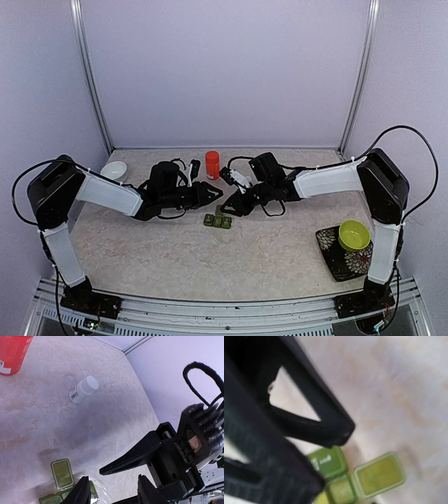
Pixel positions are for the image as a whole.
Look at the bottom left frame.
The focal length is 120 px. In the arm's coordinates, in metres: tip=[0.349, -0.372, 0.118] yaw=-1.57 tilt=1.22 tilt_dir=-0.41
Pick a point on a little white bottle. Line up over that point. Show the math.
Little white bottle: at (83, 389)
Where the gripper would land: (113, 481)
Gap right in the image ≈ -0.006 m
Gap up in the image ≈ 0.153 m
Image right, in the arm's axes = (cos(yaw), sin(yaw)) = (cos(-1.57), sin(-1.57)) = (0.001, -1.000)
Image up, in the arm's axes = (-sin(yaw), cos(yaw)) = (1.000, 0.001)
Move = gap right × image right + gap up × image up = -0.006 × (0.001, -1.000) + 0.153 × (1.000, 0.001) = (0.153, 0.006) m
New position = tip + move = (0.349, -0.372) + (0.153, 0.006) = (0.502, -0.366) m
Distance to move = √(0.153² + 0.006²) = 0.153 m
Lined up already (within 0.02 m)? 0.153 ≥ 0.02, so no
